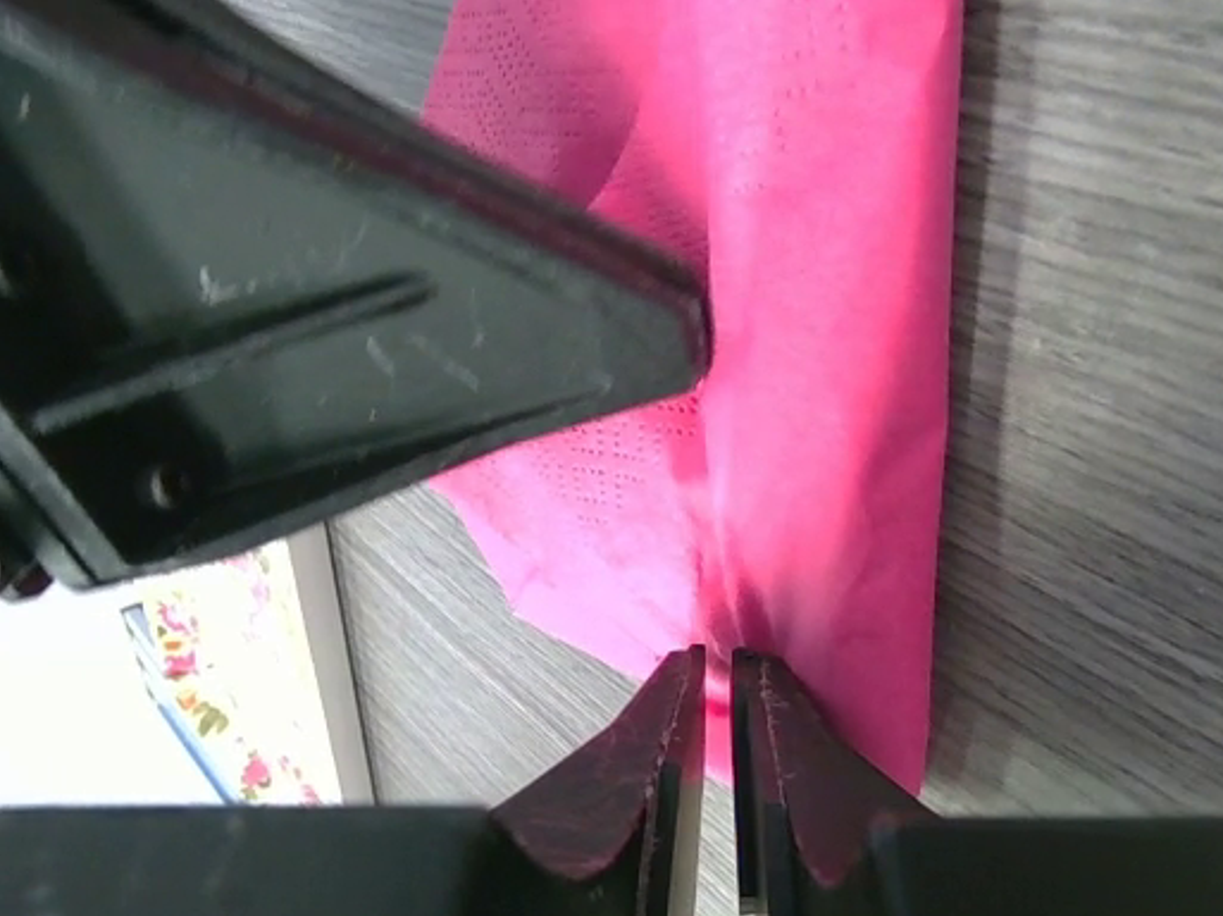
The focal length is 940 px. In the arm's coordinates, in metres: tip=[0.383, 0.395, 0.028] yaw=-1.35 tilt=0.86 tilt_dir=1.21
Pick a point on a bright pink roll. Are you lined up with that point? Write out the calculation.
Bright pink roll: at (768, 134)
Where the gripper would land if it went straight down: (720, 676)
Offset right in the picture ≈ 0.013 m
Offset up in the picture ≈ 0.079 m
Picture right, in the arm's axes = (cos(yaw), sin(yaw)) = (cos(-1.35), sin(-1.35)) = (0.219, -0.976)
Picture up, in the arm's axes = (-sin(yaw), cos(yaw)) = (0.976, 0.219)
Move = offset right × picture right + offset up × picture up = 0.013 × (0.219, -0.976) + 0.079 × (0.976, 0.219) = (0.080, 0.005) m
New position = tip + move = (0.383, 0.395) + (0.080, 0.005) = (0.463, 0.400) m
Distance to move = √(0.080² + 0.005²) = 0.080 m
Lined up (within 0.02 m)? 0.080 ≥ 0.02, so no
